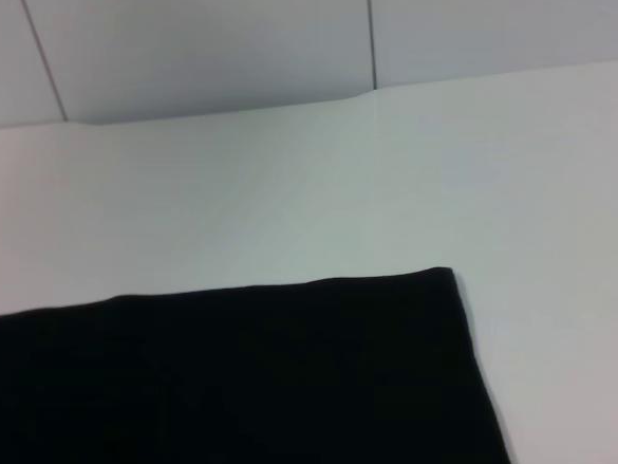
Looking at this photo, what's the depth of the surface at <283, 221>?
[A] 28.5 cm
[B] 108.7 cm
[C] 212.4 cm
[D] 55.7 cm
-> D
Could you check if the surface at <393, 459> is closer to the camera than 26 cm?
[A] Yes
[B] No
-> B
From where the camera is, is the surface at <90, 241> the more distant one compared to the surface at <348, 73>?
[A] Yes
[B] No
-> B
